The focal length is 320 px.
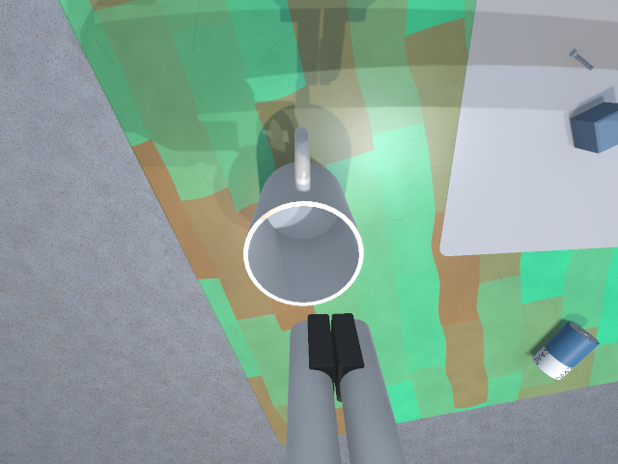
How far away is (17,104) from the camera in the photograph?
846 mm

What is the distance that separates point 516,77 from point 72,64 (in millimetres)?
993

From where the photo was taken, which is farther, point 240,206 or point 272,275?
point 240,206

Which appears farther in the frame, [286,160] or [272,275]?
[286,160]

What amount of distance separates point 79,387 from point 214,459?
0.719 metres

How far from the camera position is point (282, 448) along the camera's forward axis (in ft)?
5.011

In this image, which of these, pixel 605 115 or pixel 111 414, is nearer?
pixel 605 115

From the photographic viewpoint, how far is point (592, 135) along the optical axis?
259 millimetres

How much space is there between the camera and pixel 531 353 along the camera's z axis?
39.6 cm

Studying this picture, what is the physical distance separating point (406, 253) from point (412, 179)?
7.9 centimetres

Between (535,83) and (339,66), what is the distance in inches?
6.41

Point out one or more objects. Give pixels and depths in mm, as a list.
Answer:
- bolt (581, 60): 252 mm
- block (596, 128): 252 mm
- mug (302, 236): 312 mm
- battery (565, 351): 359 mm

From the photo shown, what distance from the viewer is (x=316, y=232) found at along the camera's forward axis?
1.019 feet

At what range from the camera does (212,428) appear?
1.450 metres

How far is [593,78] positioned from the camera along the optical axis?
0.857ft

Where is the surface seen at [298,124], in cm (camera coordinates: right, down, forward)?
(-0.9, -9.2, 27.0)

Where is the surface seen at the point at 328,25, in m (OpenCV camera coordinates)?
(0.015, -0.156, 0.240)

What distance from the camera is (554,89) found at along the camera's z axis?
0.866 ft
